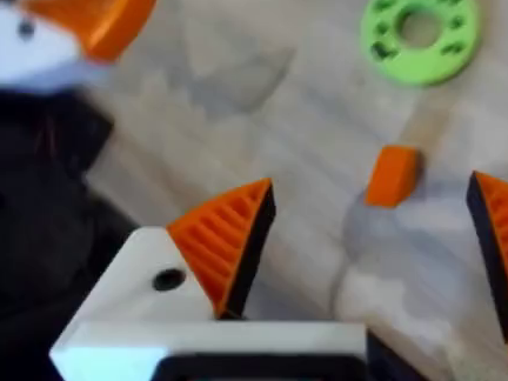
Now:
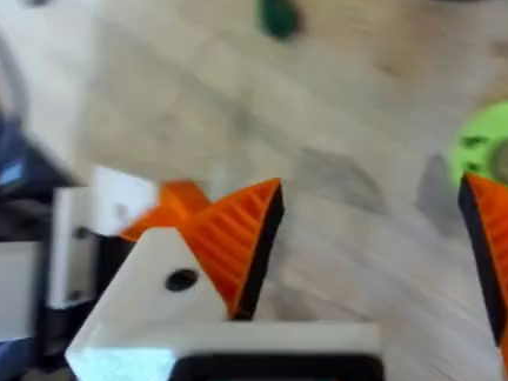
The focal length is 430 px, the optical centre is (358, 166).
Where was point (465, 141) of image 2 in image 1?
[376, 6]
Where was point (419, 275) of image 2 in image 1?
[313, 142]
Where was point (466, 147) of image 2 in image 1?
[377, 11]
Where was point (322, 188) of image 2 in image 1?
[225, 52]
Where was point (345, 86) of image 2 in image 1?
out of view
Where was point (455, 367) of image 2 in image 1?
[337, 232]
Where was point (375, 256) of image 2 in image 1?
[271, 123]
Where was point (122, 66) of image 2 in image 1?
out of view
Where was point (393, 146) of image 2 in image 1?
[305, 12]
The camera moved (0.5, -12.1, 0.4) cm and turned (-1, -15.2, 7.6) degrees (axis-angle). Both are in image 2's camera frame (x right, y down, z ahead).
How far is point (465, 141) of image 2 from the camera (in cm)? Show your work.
In image 1: (376, 6)
Lens distortion: small
With the camera's turn undone = (376, 6) rotated by (1, 15.2, -7.6) degrees = (471, -18)
Disparity in y = -18 - 141 = -159 px
Pixels from centre = -18 - 166 = -184 px
Depth = (focal length * move down - pixels from centre * move ahead) / disparity = (430 * (-12.1) - (-184) * 0.4) / (-159) = (-5203 - (-73.6)) / (-159) = -5129.4 / (-159) = 32.3 cm
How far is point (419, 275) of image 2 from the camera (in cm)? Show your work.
In image 1: (313, 142)
Lens distortion: small
With the camera's turn undone = (313, 142) rotated by (1, 15.2, -7.6) degrees = (424, 133)
Disparity in y = 133 - 275 = -142 px
Pixels from centre = 133 - 166 = -33 px
Depth = (focal length * move down - pixels from centre * move ahead) / disparity = (430 * (-12.1) - (-33) * 0.4) / (-142) = (-5203 - (-13.2)) / (-142) = -5189.8 / (-142) = 36.5 cm
